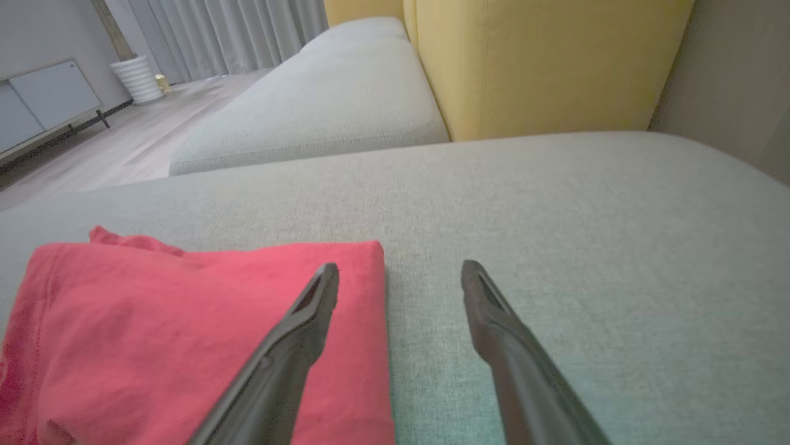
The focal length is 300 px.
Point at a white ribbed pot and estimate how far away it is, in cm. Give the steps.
Pixel: (138, 76)
Edge pixels: (124, 86), (153, 73)
Span in the image = √((153 − 124)² + (86 − 73)²) = 32 px
Physical span ≈ 27.8 cm
Depth = focal length × physical span ÷ span in the image = 300 × 27.8 ÷ 32 = 260.6 cm
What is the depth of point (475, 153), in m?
0.347
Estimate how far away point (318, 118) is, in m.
0.575
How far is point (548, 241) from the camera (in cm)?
21.8
